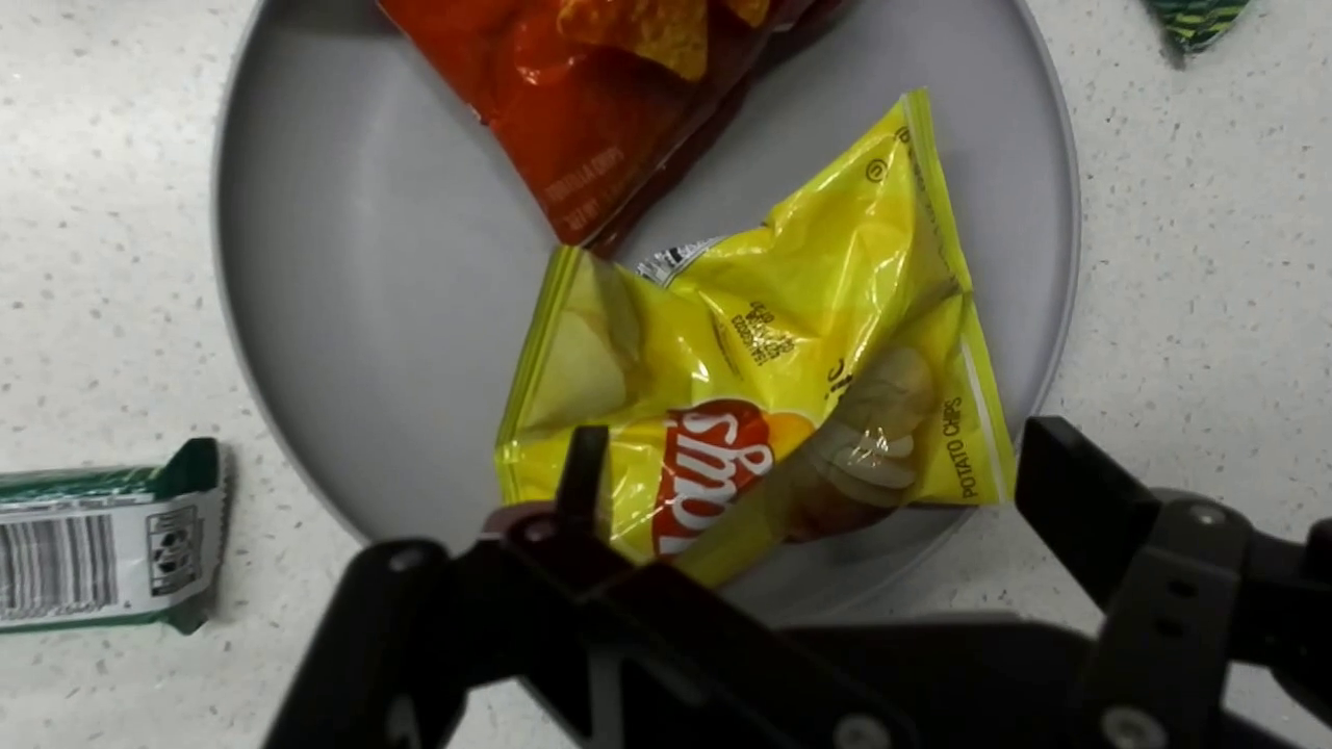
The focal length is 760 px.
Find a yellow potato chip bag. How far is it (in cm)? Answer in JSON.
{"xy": [774, 360], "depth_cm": 22.4}
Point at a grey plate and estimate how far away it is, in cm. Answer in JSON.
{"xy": [386, 235], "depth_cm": 22.8}
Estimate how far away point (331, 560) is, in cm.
23.5
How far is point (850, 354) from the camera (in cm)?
20.2
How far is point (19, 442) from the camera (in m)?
0.217
